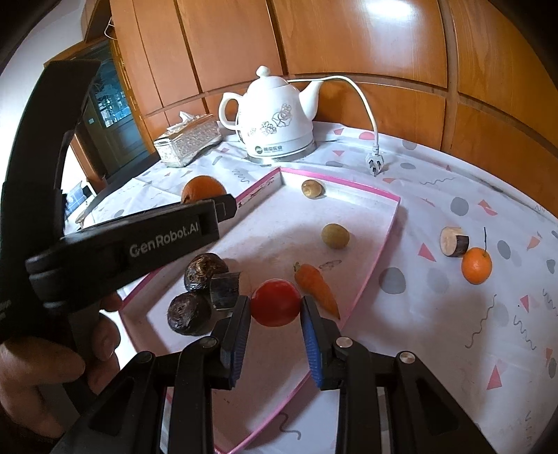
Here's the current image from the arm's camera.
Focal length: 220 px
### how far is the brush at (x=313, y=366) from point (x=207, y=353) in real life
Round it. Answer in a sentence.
This image doesn't seem to have a brush in it.

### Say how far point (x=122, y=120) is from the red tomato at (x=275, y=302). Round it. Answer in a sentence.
The straight-line distance between point (x=122, y=120) and the red tomato at (x=275, y=302) is 431 cm.

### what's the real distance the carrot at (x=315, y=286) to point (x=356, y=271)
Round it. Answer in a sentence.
Point (x=356, y=271) lies at a distance from the carrot at (x=315, y=286) of about 5 cm.

